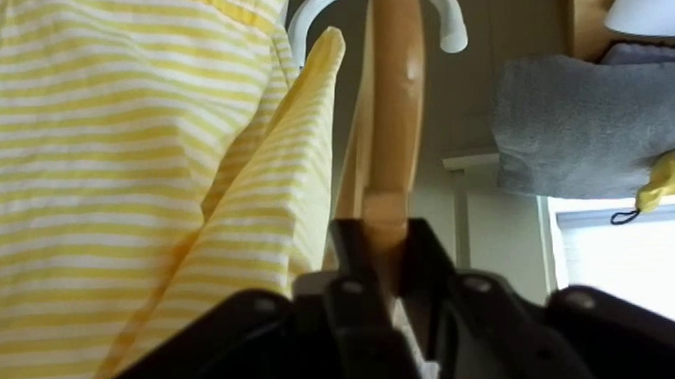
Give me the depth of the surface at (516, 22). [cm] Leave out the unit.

127.5

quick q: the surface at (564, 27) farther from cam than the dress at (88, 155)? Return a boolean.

True

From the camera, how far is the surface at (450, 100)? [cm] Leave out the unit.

123.0

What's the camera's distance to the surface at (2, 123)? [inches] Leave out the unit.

8.8

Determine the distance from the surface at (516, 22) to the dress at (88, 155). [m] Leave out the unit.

1.187

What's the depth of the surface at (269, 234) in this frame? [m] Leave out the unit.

0.221

